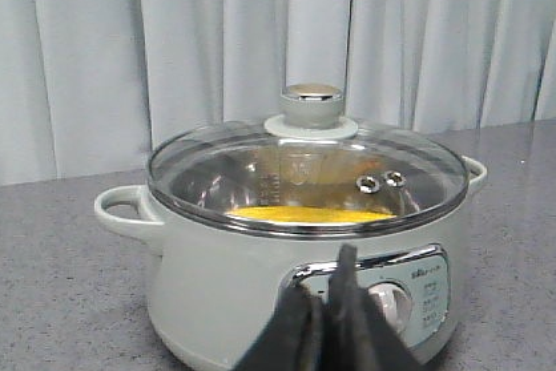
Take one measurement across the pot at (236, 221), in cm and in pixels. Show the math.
Physical size ≈ 22.0 cm
Edges: (144, 242), (467, 213)
Size in pixels = √((467 - 144)² + (242 - 213)²) = 324 px
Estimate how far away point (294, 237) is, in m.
0.386
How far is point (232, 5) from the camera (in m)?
0.838
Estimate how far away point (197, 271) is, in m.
0.415
